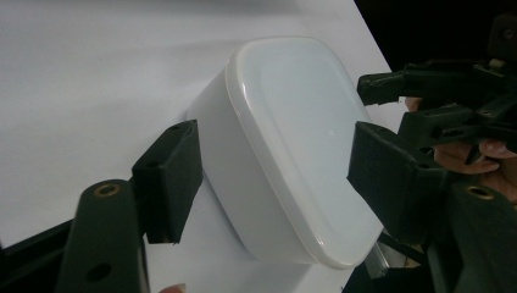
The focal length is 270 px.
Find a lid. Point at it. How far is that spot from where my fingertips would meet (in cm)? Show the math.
Where the fingertips would meet: pixel (270, 135), depth ~ 10.8 cm
Lid: pixel (295, 99), depth ~ 14.9 cm
Ahead = object depth - fingertip depth = 14.9 - 10.8 = 4.1 cm
Right of the fingertips ~ 1.6 cm
Down from the fingertips ~ -2.2 cm
Distance = sqrt(ahead**2 + right**2 + down**2) = sqrt(4.1**2 + 1.6**2 + (-2.2)**2) = 4.9 cm
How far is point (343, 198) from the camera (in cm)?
15.1
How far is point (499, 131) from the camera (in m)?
0.15
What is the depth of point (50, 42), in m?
0.13
